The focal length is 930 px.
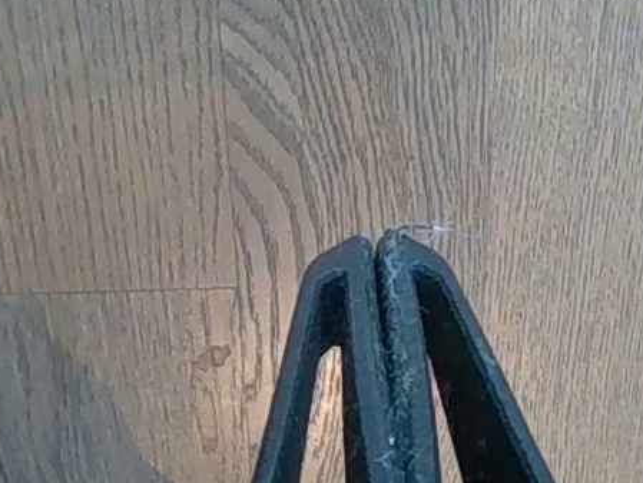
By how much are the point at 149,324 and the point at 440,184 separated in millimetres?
166

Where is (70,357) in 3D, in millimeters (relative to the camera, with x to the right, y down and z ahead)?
(-135, 63, 486)

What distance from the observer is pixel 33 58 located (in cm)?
43.3

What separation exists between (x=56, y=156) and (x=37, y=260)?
0.056m

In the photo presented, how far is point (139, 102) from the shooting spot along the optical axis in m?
0.439

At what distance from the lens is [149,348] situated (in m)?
0.484

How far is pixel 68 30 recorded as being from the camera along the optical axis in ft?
1.405

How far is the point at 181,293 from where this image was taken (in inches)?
18.60

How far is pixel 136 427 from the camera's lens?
0.499 m

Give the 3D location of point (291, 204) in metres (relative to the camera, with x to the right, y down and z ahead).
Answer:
(-0.016, -0.017, 0.455)

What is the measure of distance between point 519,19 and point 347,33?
7.8cm

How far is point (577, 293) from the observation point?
0.467 metres

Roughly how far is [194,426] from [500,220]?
19.9cm

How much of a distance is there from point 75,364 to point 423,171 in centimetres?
21.0

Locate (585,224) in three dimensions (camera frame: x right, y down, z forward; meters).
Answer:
(0.128, -0.007, 0.455)

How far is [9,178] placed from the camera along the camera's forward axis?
45.3 cm

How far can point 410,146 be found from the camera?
1.459 ft
